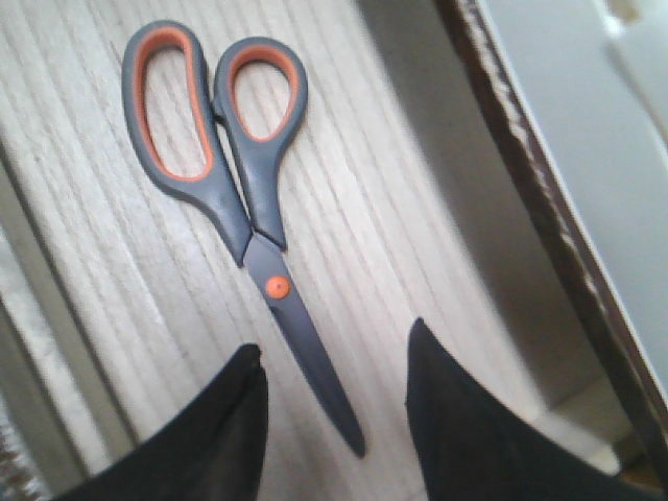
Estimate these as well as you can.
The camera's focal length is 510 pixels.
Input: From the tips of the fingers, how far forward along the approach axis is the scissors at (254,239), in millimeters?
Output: 102 millimeters
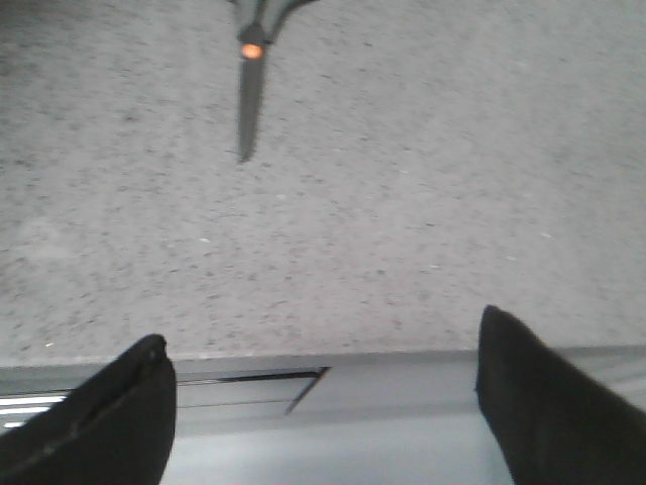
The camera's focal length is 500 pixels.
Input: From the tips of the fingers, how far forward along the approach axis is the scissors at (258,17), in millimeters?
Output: 275 millimeters
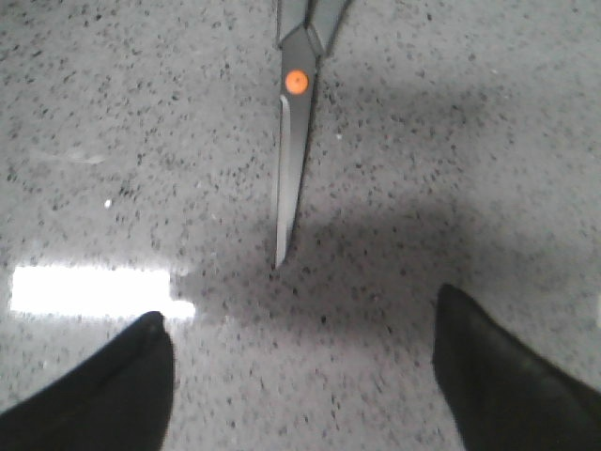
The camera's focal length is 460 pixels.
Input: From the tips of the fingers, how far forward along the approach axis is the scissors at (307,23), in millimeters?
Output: 126 millimeters
